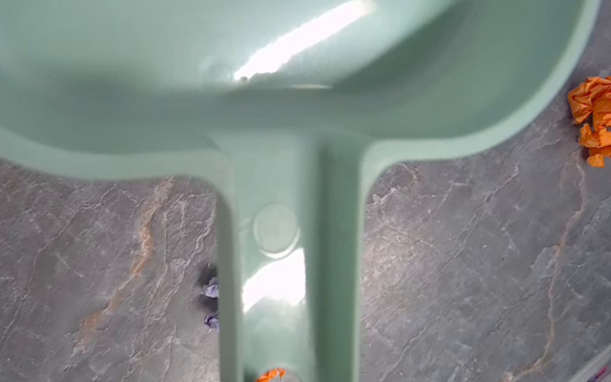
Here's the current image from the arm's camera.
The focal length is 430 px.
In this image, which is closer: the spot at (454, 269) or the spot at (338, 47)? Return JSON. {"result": "spot at (338, 47)"}
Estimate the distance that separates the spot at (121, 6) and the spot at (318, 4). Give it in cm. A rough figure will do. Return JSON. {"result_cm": 5}
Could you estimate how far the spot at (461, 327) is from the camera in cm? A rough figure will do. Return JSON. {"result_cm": 35}
